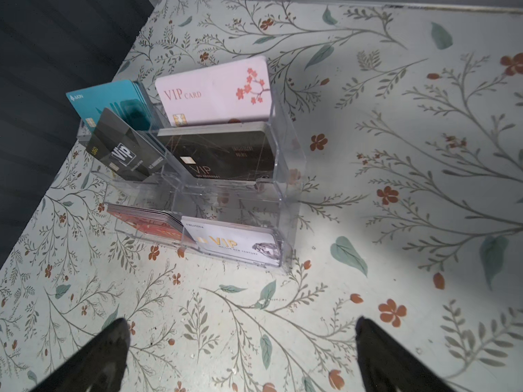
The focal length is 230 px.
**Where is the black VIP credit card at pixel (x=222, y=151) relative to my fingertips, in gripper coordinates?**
0.5 inches left / 1.7 inches up / 3.7 inches forward.

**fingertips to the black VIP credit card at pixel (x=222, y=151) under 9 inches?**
Yep.

